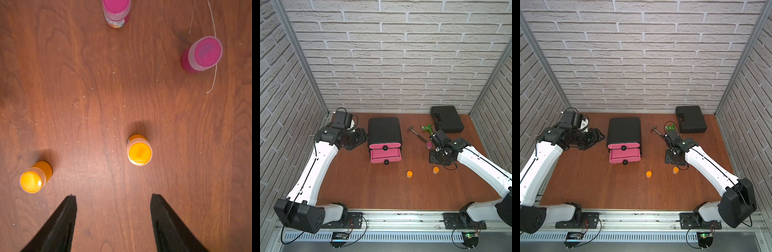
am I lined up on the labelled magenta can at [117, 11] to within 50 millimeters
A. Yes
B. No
B. No
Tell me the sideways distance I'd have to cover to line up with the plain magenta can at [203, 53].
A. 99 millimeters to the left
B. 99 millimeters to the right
B. 99 millimeters to the right
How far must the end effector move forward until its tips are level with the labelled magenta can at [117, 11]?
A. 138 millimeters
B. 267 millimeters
A. 138 millimeters
